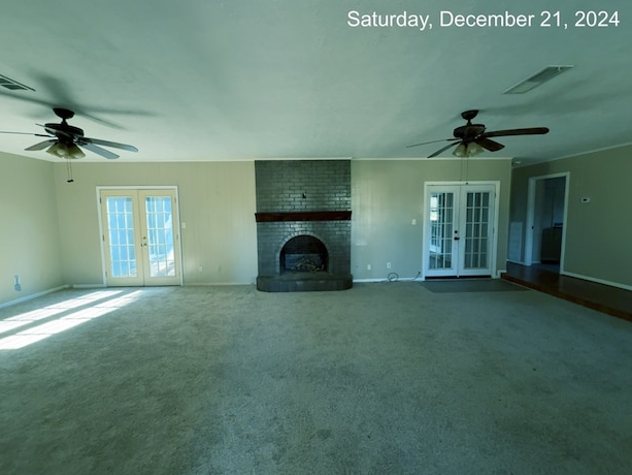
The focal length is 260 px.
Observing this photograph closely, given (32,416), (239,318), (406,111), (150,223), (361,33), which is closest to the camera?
(361,33)

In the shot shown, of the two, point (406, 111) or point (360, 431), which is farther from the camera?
point (406, 111)

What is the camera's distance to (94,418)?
1911 millimetres

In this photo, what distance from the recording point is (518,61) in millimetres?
1940

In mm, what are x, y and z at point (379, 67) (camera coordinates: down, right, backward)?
(-1322, 495, -1990)

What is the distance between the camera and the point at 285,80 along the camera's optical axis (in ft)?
6.97

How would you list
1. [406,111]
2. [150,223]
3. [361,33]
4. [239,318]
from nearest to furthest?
[361,33] < [406,111] < [239,318] < [150,223]

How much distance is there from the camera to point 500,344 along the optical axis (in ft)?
9.76

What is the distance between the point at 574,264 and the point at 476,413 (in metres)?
5.55

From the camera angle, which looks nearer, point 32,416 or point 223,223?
point 32,416

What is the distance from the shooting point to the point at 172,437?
176cm

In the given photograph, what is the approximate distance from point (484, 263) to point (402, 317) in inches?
132

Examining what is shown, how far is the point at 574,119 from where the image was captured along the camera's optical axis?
329 cm

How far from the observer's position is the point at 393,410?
6.56 ft

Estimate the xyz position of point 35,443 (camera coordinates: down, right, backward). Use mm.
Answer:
(1367, -1868, -1692)

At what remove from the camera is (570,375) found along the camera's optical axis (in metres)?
2.43

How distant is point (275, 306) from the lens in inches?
167

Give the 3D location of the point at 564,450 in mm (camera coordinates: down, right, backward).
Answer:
(1343, 1568, -1671)

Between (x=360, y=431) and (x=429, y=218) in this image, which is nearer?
(x=360, y=431)

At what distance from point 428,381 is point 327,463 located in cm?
121

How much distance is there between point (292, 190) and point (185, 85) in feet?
10.5

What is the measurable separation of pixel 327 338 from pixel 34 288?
5.57 metres

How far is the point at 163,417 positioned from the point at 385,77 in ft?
10.5
